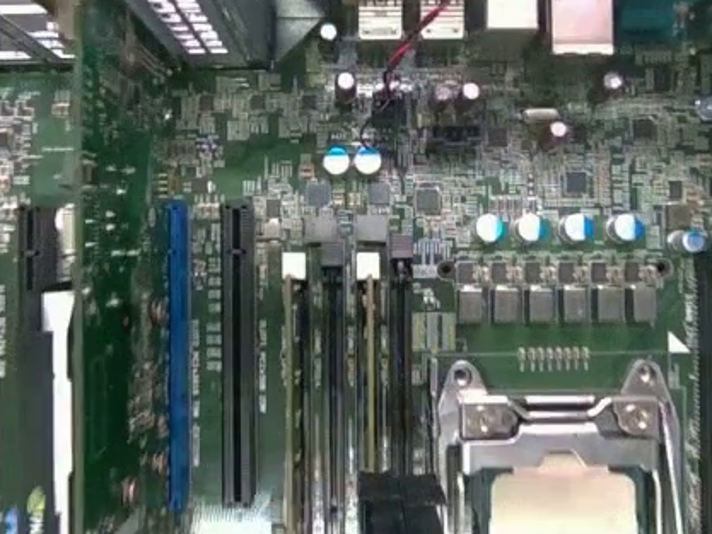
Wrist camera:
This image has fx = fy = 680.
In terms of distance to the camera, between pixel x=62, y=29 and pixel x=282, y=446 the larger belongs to pixel x=282, y=446.
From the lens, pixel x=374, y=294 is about 20 cm away.
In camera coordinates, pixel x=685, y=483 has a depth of 21 cm.
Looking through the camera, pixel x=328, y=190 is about 21 cm away.
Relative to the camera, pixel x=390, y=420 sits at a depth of 21 cm.
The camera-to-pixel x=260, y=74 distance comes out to 21 cm.
